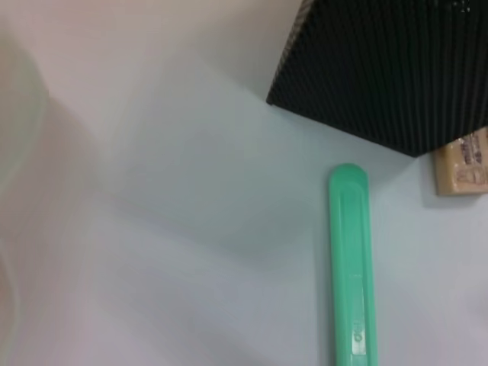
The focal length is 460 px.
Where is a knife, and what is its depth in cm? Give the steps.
Position in the image: (351, 258)
Edges: (331, 266), (371, 264)
Span in the image = √((371 - 331)² + (266 - 264)²) = 40 px
True span ≈ 1.7 cm
Depth = focal length × true span / span in the image = 460 × 1.7 / 40 = 19.6 cm
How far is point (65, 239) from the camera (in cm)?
18.7
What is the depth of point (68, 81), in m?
0.20
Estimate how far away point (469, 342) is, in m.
0.20
